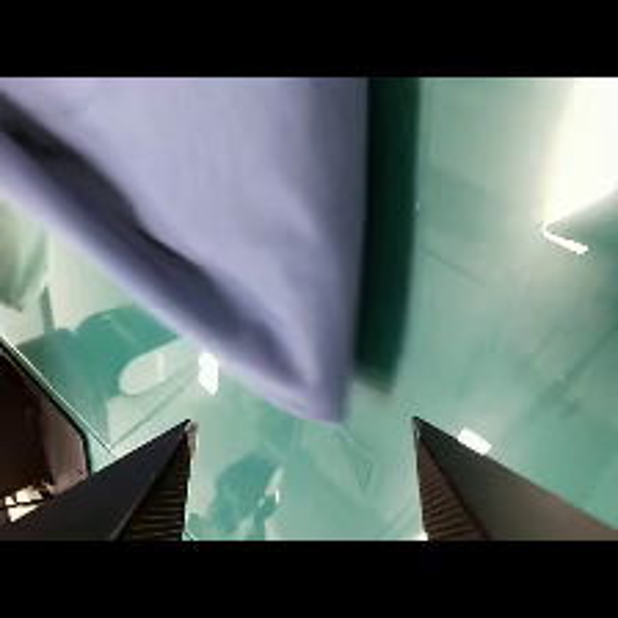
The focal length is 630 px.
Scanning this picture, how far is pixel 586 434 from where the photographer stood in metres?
0.198

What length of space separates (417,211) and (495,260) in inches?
1.19

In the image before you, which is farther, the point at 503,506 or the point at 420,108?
the point at 420,108

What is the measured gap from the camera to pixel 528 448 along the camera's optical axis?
0.216 metres

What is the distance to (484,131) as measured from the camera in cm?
18.0

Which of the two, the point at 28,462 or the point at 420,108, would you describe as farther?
the point at 28,462

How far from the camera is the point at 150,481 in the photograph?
0.132 meters

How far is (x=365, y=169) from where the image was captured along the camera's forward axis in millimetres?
208

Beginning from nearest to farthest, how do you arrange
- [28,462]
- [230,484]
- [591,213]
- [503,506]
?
[503,506] < [591,213] < [230,484] < [28,462]

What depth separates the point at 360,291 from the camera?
23.6 cm

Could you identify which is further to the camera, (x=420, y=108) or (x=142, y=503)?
(x=420, y=108)

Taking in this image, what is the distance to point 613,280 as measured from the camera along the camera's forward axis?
0.173m

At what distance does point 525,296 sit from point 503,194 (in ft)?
0.105

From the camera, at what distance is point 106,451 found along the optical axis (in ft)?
1.770

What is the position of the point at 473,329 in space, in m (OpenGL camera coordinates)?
(0.068, 0.005, -0.211)

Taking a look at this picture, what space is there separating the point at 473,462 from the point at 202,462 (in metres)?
0.289

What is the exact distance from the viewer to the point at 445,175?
19.5 centimetres

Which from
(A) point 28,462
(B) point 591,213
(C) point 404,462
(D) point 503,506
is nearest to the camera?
(D) point 503,506

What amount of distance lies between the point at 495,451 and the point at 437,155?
0.347ft

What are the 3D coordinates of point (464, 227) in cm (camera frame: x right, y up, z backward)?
(6.1, 3.6, -19.7)

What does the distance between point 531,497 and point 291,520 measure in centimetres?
25.0

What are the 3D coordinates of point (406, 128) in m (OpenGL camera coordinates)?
(0.043, 0.067, -0.198)

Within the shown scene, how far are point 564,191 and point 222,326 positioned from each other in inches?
5.67
